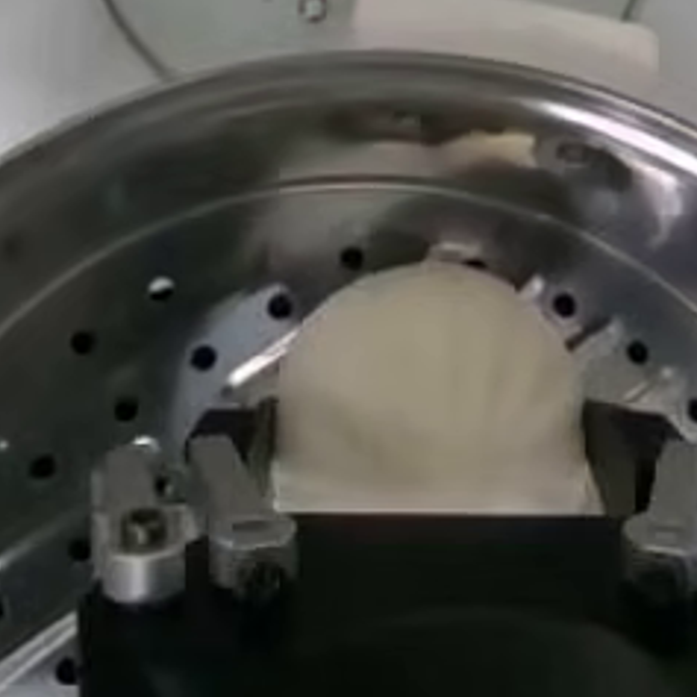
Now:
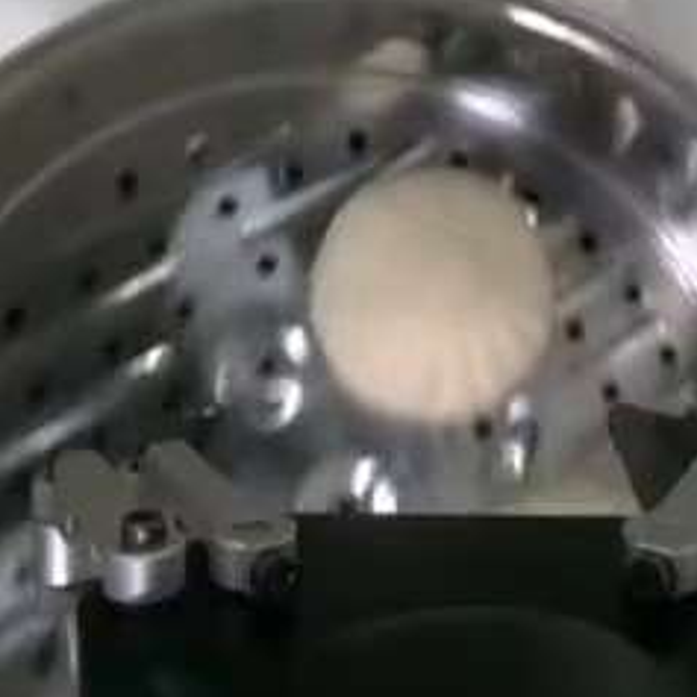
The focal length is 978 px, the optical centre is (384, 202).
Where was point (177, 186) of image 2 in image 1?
[143, 337]
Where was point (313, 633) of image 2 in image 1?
on the gripper
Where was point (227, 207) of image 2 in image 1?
[204, 357]
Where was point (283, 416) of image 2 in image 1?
hidden
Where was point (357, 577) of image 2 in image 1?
on the gripper
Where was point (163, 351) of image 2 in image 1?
hidden
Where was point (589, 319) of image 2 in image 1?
hidden
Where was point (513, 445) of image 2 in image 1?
hidden
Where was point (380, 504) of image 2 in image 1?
out of view
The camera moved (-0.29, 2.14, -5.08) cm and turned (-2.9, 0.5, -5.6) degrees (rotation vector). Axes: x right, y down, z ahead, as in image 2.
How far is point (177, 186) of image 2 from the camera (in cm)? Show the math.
Match in image 1: (143, 337)
Lens distortion: small
Corrected for the turn = (143, 337) rotated by (2.9, -0.5, 5.6) degrees = (126, 263)
Parallax in y = 263 - 186 = 77 px
Pixels from centre = 263 - 202 = 61 px
Depth = (focal length × move down - pixels from centre × move ahead) / parallax = (978 × 2.14 - 61 × (-5.08)) / 77 = (2092.92 - (-309.88)) / 77 = 2402.8 / 77 = 31.2 cm
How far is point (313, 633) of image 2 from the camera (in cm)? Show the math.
Match in image 1: it moves with the camera, so can't triangulate
Estimated depth ≈ 13.6 cm
